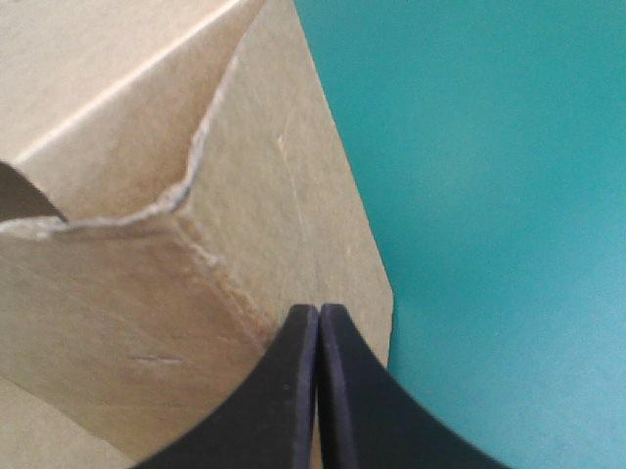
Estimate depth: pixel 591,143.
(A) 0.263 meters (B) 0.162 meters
A
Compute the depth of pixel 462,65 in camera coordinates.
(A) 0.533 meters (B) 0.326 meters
B
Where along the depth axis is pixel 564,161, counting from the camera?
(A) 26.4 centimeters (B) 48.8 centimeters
A
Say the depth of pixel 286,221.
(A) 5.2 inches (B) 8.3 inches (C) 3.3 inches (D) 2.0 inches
A
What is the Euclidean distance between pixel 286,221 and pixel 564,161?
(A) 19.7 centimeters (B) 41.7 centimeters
A
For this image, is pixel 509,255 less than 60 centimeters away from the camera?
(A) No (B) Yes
B
